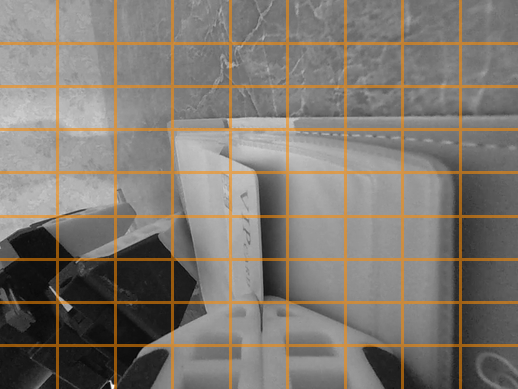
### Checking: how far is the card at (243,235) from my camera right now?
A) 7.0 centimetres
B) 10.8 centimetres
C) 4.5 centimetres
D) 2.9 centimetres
B

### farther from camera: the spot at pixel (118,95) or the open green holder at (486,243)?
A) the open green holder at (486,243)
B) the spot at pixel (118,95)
B

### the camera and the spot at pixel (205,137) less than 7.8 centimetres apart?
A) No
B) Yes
A

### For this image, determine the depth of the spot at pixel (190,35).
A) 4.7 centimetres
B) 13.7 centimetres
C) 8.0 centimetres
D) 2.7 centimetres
B

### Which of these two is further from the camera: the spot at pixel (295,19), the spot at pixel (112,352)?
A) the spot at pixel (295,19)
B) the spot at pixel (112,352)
B

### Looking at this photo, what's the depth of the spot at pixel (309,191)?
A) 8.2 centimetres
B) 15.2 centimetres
A

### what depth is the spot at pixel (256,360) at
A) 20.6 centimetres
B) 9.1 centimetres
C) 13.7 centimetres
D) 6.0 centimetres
D

